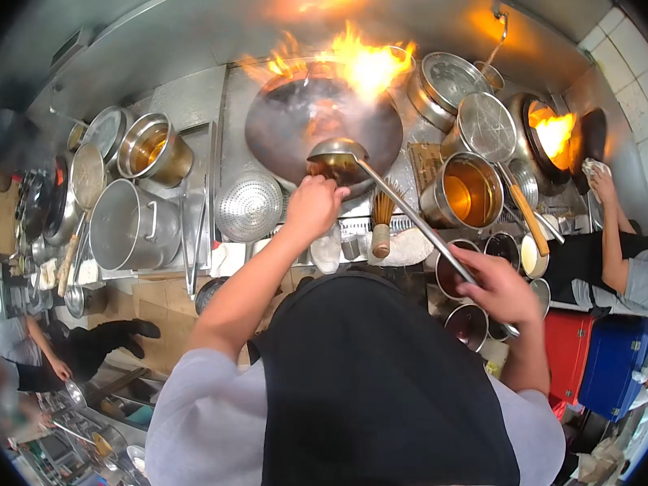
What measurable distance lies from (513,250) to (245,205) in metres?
0.959

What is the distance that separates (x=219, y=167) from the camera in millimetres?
839

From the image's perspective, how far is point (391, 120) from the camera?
649 millimetres

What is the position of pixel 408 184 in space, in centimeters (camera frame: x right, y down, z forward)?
(30.4, -21.2, 85.0)

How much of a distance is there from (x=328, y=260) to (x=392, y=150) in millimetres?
352

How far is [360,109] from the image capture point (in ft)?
2.251

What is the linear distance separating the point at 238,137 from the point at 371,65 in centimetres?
55.2

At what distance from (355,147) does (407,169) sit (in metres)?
0.397

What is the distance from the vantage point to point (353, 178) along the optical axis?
0.658 metres

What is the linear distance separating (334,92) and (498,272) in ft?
2.341

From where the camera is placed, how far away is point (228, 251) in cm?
73.8

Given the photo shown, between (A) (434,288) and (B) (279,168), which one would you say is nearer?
(B) (279,168)

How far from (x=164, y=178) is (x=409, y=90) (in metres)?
1.004

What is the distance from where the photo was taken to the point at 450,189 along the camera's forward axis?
0.770 meters

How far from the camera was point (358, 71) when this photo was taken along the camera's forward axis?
2.175ft

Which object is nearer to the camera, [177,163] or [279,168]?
[279,168]

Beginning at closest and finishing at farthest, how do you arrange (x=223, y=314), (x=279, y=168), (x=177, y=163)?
(x=223, y=314), (x=279, y=168), (x=177, y=163)

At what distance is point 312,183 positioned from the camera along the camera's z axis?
47.9 cm

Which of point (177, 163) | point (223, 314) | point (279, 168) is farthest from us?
point (177, 163)

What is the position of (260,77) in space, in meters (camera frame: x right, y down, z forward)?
(-0.213, -0.550, 0.680)

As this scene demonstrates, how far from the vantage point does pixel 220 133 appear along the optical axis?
33.04 inches

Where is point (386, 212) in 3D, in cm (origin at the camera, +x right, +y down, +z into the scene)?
(18.9, -9.2, 74.4)
